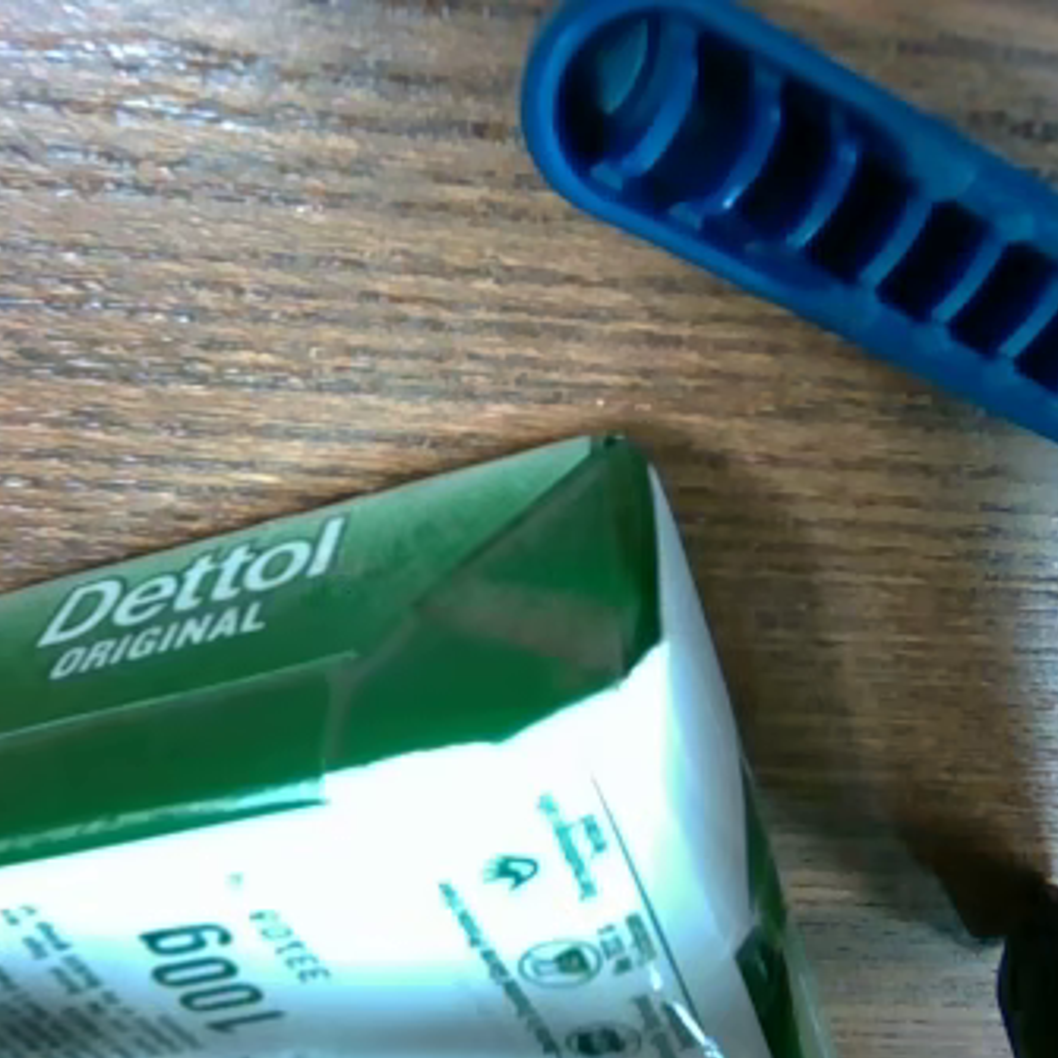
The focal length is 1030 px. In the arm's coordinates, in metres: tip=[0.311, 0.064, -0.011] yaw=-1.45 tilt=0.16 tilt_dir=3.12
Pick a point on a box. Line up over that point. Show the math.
Box: at (260, 835)
Going straight down, the gripper lands at: (542, 910)
Error right in the picture ~ -0.013 m
Error up in the picture ~ 0.040 m
Picture right, in the arm's axes = (cos(yaw), sin(yaw)) = (cos(-1.45), sin(-1.45)) = (0.121, -0.993)
Picture up, in the arm's axes = (-sin(yaw), cos(yaw)) = (0.993, 0.121)
Move = error right * picture right + error up * picture up = -0.013 * (0.121, -0.993) + 0.040 * (0.993, 0.121) = (0.038, 0.018) m
Target = tip + move = (0.311, 0.064) + (0.038, 0.018) = (0.349, 0.082) m
Length of the move = sqrt(0.038**2 + 0.018**2) = 0.042 m
Lined up before moving (within 0.02 m)? 0.042 >= 0.02, so no
